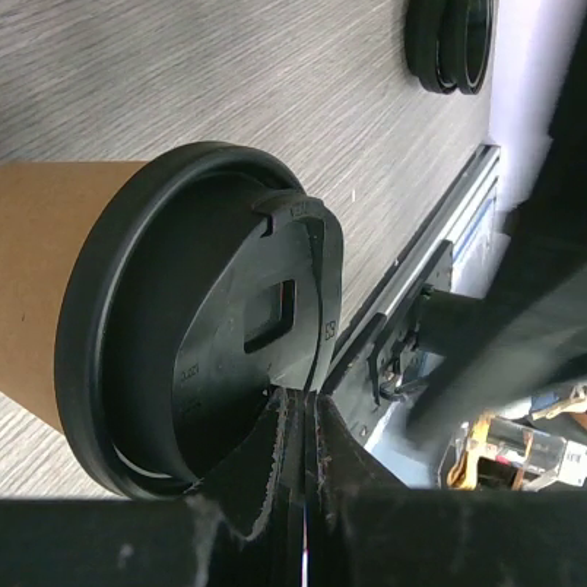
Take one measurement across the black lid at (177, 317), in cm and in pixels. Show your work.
True span ≈ 7.4 cm
Endpoints: (59, 410), (322, 205)
Apparent span = √((322 − 59)² + (410 − 205)²) = 333 px
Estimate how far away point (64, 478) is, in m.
0.23
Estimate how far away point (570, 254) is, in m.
0.14
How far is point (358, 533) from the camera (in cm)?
3.5
